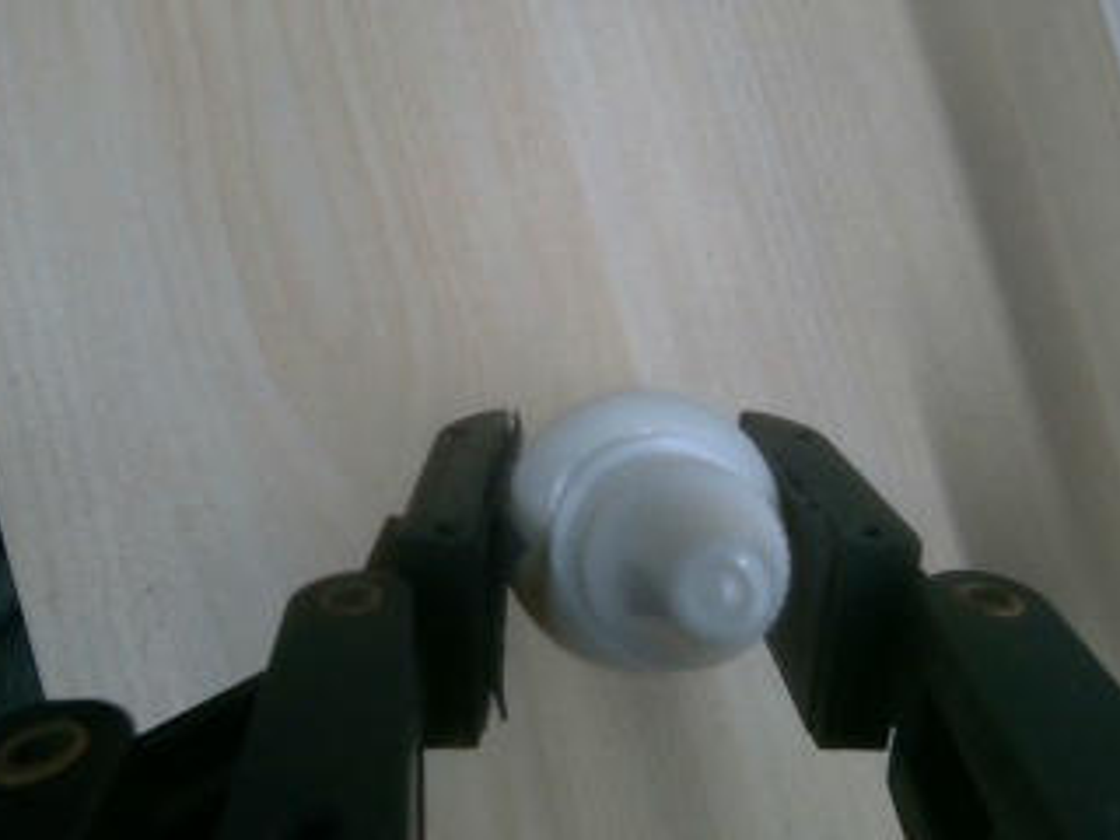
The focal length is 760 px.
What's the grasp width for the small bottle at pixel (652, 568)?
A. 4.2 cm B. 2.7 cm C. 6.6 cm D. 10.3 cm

B.

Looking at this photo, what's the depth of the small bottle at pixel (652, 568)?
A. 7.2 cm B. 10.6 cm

A.

